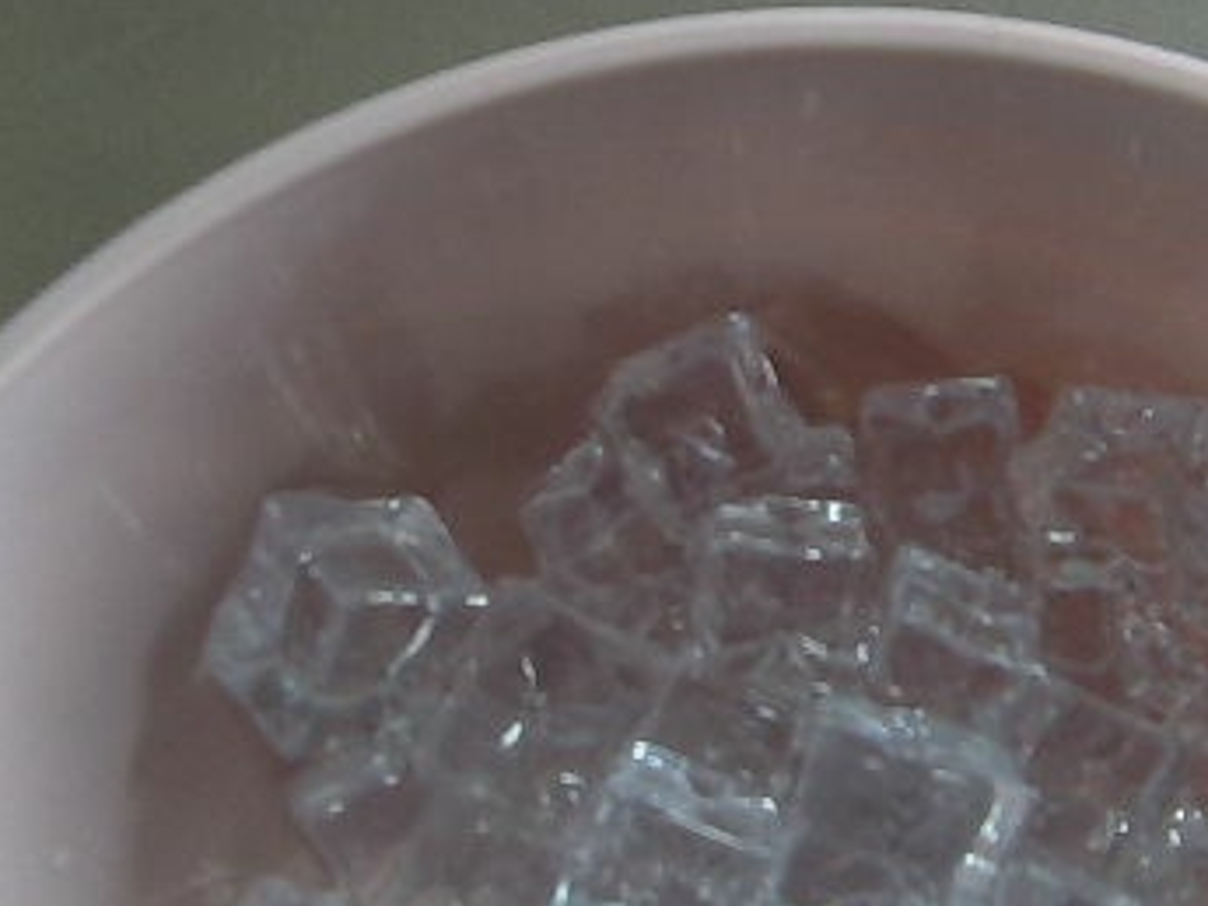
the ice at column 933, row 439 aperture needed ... 0.017 meters
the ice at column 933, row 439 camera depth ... 0.193 meters
